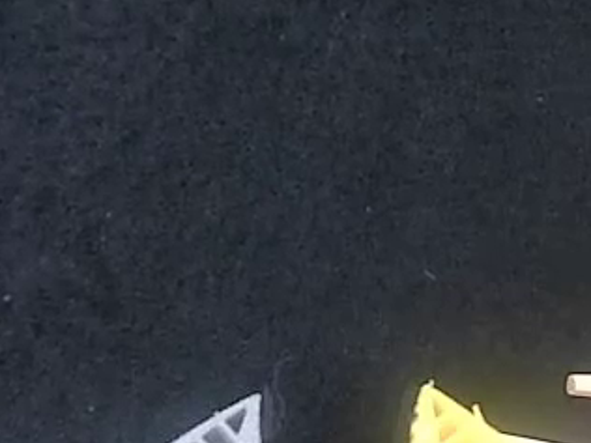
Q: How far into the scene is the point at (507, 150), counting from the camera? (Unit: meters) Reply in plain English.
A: It's roughly 0.167 m from the lens.
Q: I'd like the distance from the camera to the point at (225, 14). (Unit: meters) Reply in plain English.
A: It's roughly 0.166 m from the lens.
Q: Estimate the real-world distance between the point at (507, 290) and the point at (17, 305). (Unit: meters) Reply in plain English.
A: Around 0.088 m.
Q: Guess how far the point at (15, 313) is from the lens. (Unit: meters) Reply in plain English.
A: Around 0.148 m.
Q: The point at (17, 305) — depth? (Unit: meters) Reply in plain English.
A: That's 0.148 m.
